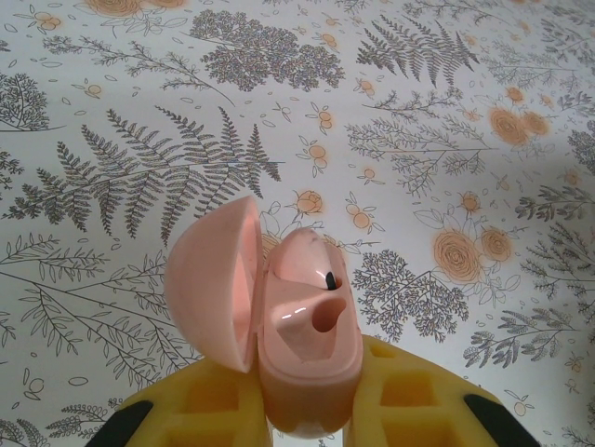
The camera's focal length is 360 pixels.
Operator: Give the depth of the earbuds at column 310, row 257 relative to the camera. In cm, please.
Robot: roughly 8.4 centimeters
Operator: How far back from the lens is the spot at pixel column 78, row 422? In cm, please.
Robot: roughly 16.3 centimeters
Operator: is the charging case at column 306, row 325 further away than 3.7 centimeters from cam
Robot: yes
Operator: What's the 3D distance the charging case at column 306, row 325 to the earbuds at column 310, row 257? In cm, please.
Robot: roughly 1.5 centimeters
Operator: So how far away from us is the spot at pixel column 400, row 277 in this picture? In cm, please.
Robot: roughly 24.5 centimeters
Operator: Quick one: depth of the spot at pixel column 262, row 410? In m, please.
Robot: roughly 0.063 meters
